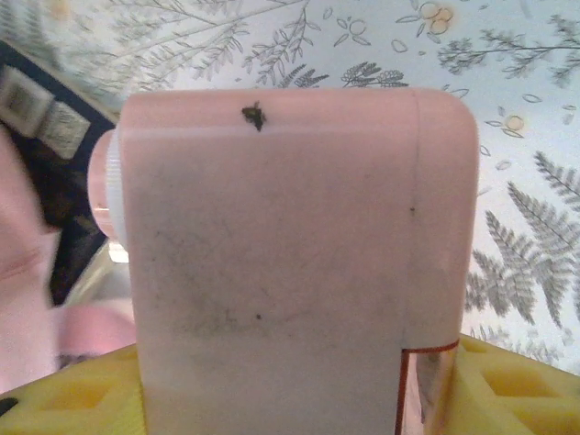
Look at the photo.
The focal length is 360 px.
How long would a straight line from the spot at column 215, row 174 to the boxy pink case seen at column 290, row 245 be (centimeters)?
About 1.7 centimeters apart.

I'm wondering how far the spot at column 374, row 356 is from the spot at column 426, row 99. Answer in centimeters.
Close to 4.6 centimeters.

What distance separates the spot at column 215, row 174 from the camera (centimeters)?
Its depth is about 5.9 centimeters.

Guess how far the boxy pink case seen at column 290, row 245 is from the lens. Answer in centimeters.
Estimated at 6.1 centimeters.

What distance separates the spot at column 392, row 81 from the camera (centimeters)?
Estimated at 18.7 centimeters.

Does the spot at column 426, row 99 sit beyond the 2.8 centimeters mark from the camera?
yes

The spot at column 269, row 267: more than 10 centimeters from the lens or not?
no

